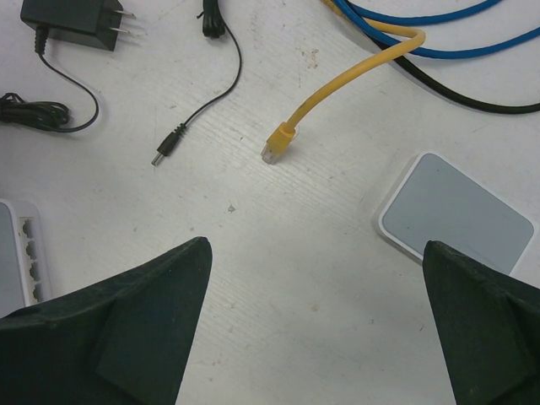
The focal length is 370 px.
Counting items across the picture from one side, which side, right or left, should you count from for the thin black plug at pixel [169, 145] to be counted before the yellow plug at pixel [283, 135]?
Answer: left
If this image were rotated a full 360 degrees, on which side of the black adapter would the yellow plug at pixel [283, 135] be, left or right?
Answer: right
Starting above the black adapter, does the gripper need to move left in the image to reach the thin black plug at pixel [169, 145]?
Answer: no
